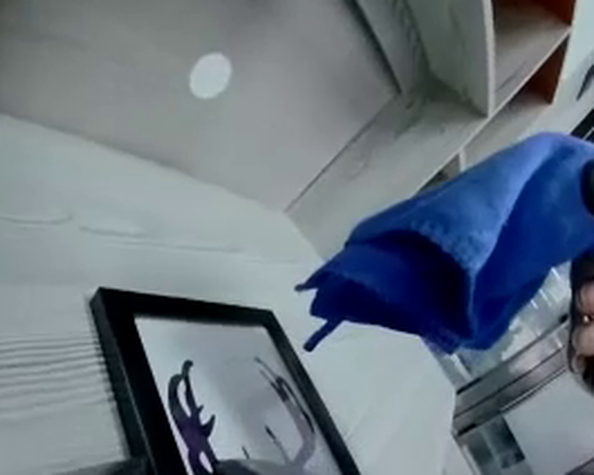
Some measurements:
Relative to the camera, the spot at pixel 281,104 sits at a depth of 43.6 centimetres.
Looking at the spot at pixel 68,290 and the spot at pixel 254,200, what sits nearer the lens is the spot at pixel 68,290.
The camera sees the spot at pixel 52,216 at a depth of 17.0 centimetres.
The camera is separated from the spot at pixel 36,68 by 21.0 centimetres.
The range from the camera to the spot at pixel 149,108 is 31.3 centimetres.
